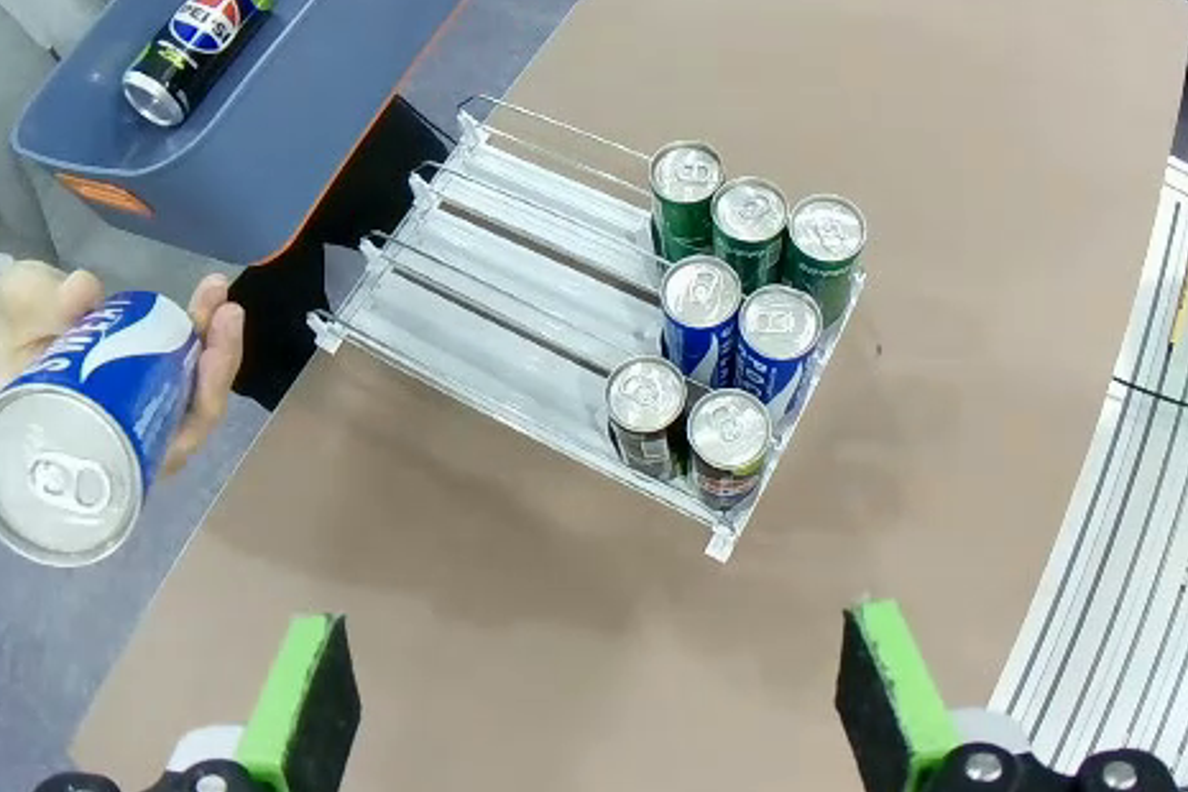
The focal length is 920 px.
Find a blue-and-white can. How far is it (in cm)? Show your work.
Location: (701, 295)
Opposite edges: (665, 321), (734, 321)
Span in pixels = 734 − 665 = 69 px
True span ≈ 4.3 cm
Depth = focal length × true span / span in pixels = 920 × 4.3 / 69 = 57.3 cm
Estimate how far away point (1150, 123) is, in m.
0.764
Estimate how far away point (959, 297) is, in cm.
71.1
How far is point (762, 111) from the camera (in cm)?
80.6
